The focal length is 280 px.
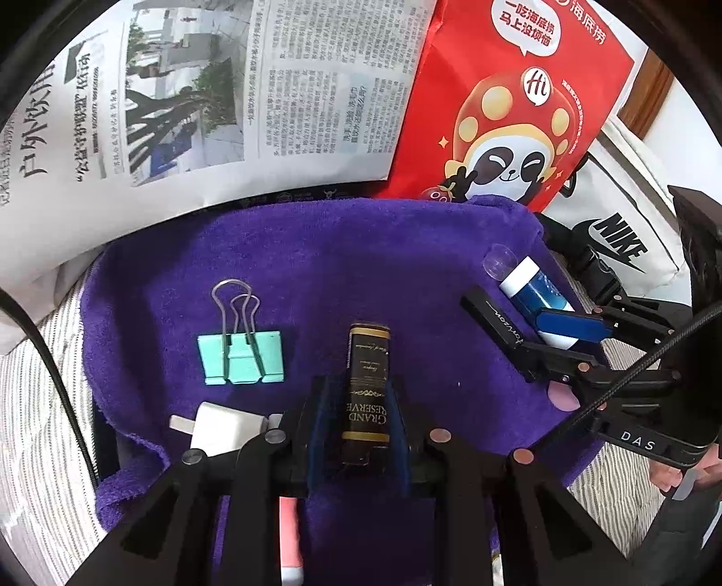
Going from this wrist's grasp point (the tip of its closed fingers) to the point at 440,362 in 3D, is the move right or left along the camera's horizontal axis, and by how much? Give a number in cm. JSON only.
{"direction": "right", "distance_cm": 5.0}

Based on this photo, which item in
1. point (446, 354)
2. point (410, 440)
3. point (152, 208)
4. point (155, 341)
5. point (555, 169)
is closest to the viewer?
point (410, 440)

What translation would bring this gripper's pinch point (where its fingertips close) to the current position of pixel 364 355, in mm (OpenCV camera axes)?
(5, -13, 10)

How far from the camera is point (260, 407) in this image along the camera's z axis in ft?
0.410

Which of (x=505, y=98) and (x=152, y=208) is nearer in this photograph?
(x=152, y=208)

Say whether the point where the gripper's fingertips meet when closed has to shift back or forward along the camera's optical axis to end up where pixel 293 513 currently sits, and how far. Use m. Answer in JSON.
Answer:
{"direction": "back", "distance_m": 0.036}

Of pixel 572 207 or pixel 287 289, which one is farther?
pixel 572 207

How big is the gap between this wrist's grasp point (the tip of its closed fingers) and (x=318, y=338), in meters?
0.035

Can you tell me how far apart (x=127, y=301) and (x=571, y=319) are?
0.272 m

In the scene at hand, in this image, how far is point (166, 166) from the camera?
9.6 centimetres

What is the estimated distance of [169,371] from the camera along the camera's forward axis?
0.121m

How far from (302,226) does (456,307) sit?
11.4 cm

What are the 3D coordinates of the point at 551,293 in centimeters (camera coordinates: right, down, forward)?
(14.4, -1.4, 16.7)

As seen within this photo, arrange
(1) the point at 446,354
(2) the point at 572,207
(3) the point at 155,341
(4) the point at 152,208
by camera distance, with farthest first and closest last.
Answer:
1. (2) the point at 572,207
2. (1) the point at 446,354
3. (3) the point at 155,341
4. (4) the point at 152,208

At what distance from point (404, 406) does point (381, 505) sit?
0.211 feet

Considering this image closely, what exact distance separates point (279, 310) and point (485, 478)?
130 mm

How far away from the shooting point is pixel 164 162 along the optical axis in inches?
3.69

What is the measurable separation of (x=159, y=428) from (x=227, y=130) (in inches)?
5.75

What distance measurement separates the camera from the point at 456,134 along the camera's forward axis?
0.152m

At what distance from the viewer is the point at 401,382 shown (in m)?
0.113

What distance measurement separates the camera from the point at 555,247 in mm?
265

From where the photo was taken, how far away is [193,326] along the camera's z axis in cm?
13.5

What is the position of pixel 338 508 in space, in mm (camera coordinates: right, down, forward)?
(-8, 93, 108)

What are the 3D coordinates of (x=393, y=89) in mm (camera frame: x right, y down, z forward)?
(21, -126, 117)

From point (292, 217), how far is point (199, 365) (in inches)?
3.90

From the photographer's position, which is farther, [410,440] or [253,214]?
[253,214]

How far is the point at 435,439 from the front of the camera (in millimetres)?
74
